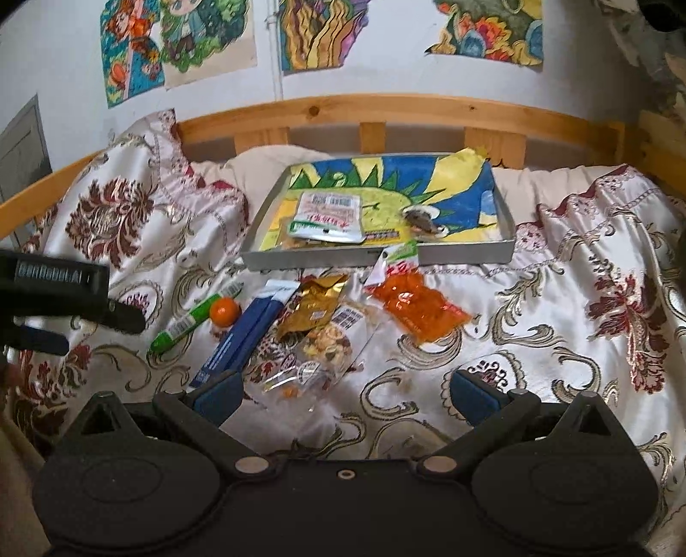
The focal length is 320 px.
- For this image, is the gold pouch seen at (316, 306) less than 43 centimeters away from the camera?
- Yes.
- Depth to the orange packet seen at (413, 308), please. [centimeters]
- 31.5 centimeters.
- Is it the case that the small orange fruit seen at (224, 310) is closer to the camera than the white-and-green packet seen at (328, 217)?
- Yes.
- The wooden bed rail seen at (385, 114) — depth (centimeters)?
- 50.0 centimeters.
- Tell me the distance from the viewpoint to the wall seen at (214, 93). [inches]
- 22.6 inches.
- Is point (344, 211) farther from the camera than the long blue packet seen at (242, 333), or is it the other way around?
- Point (344, 211).
